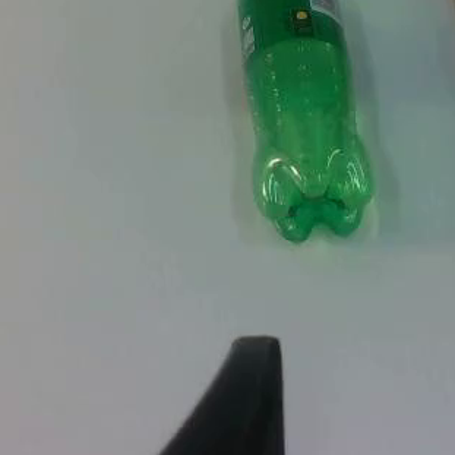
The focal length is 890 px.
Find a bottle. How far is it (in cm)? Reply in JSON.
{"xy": [310, 177], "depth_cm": 44.3}
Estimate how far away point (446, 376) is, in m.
0.412
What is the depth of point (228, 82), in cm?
53.8
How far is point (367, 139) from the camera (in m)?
0.504
